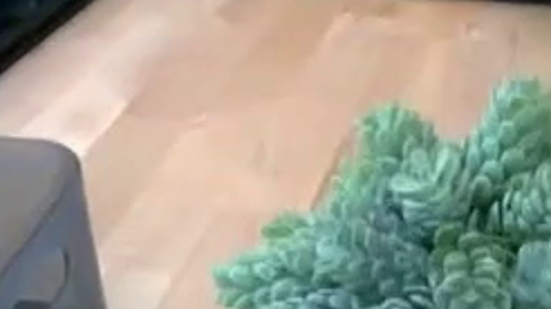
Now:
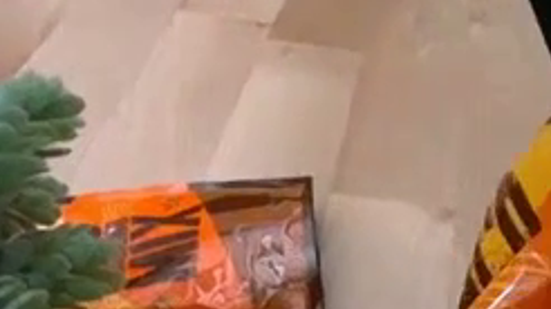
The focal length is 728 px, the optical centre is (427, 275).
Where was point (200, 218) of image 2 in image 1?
out of view
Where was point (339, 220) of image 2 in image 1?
out of view
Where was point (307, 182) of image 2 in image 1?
out of view
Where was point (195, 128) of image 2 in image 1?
out of view
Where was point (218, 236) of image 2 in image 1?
out of view
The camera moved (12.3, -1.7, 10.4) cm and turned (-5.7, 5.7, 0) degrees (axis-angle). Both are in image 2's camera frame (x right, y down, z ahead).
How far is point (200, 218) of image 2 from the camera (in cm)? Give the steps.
Same point in image 1: out of view, so can't triangulate
Depth by eye ≈ 23.1 cm
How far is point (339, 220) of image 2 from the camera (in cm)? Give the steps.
Same point in image 1: out of view, so can't triangulate
Depth by eye ≈ 26.4 cm
